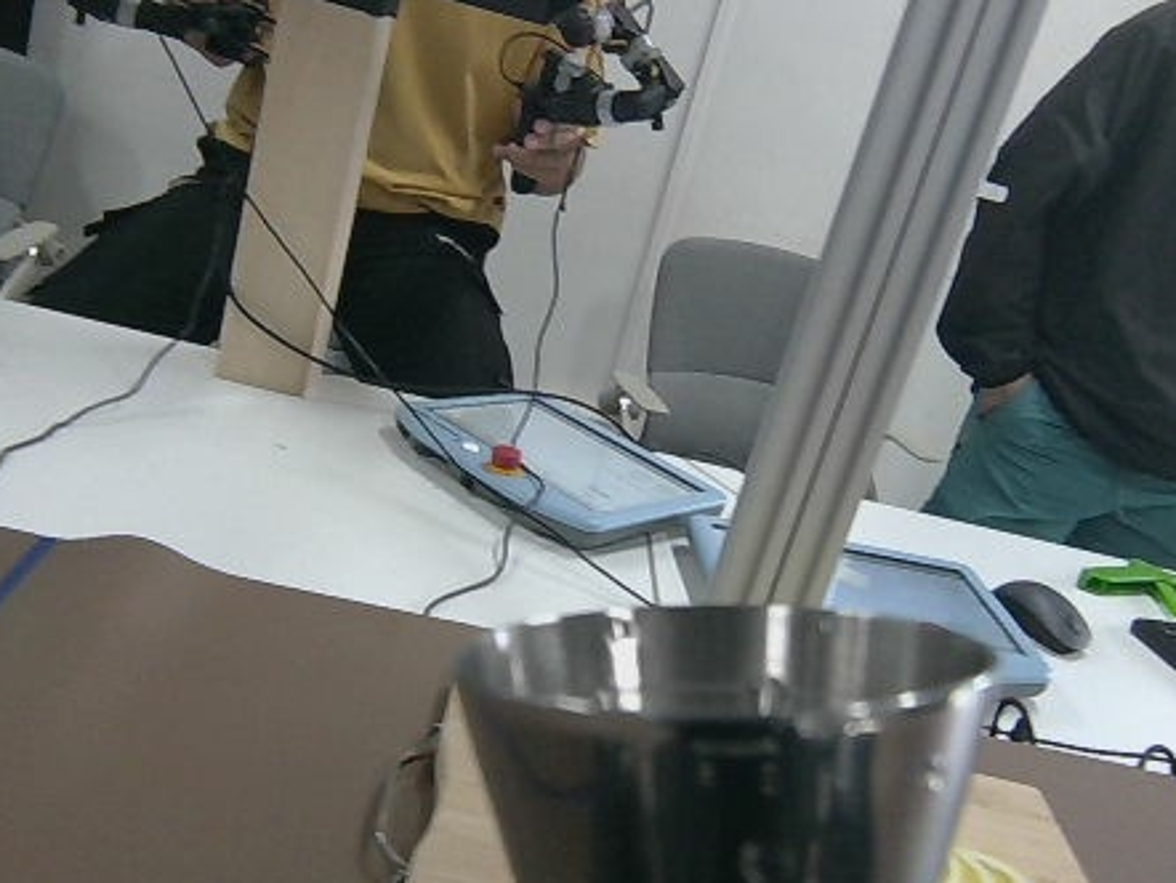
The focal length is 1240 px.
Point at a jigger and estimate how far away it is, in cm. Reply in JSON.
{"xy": [725, 785], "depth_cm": 17.9}
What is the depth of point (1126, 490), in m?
1.640
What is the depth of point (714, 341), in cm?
227.4
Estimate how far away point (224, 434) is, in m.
1.155
